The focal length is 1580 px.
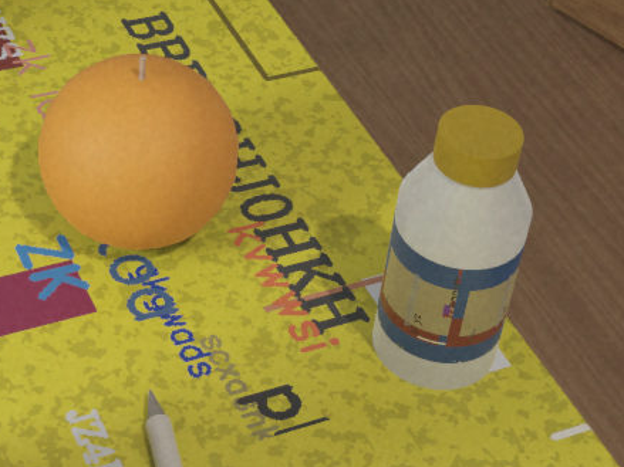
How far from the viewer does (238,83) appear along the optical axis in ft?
2.418

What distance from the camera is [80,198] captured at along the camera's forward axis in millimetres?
607

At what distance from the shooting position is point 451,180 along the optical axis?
0.555 m

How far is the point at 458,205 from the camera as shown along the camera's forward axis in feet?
1.823

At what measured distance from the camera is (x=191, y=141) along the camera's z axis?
60.5 centimetres

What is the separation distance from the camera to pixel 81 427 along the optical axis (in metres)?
0.577

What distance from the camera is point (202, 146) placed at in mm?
607
